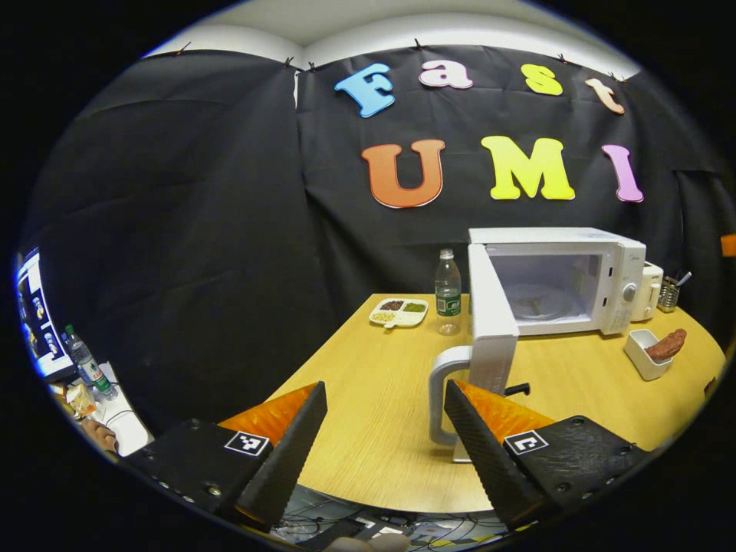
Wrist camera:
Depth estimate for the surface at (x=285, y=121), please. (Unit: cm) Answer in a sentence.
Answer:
The surface at (x=285, y=121) is at a depth of 73.6 cm.
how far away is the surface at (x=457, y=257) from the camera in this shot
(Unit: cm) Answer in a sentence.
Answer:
The surface at (x=457, y=257) lies at roughly 81.3 cm from the camera.
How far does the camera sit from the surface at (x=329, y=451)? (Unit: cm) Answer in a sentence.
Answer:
The camera is separated from the surface at (x=329, y=451) by 25.2 cm.
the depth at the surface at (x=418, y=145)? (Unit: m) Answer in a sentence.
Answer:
The estimated depth of the surface at (x=418, y=145) from the camera is 0.759 m.
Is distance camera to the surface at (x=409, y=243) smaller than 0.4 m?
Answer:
no
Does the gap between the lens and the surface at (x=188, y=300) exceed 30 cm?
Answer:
yes
